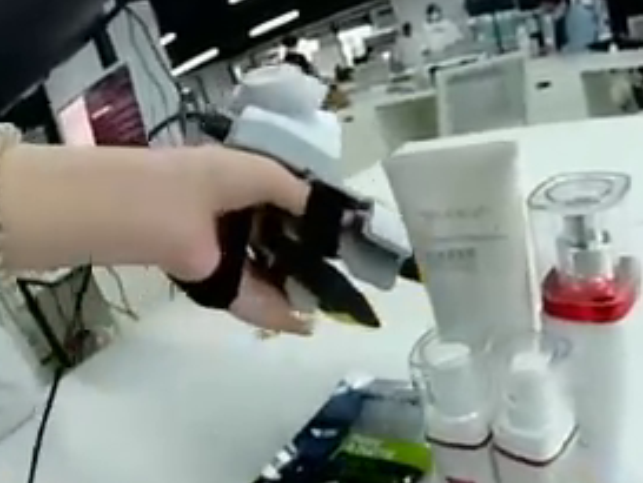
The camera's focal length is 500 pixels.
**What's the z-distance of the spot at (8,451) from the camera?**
I'd estimate 45.2 centimeters.

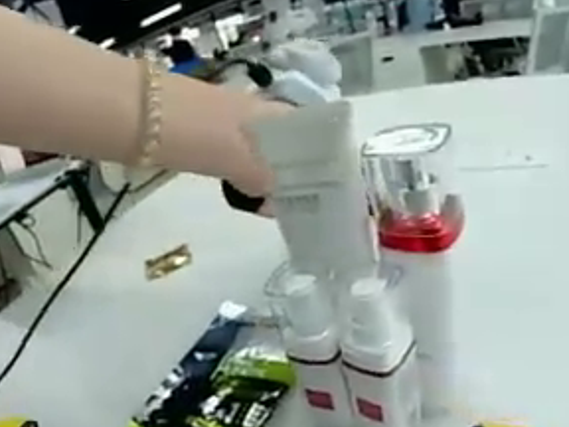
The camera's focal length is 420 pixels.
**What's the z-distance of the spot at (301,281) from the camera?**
I'd estimate 18.6 centimeters.

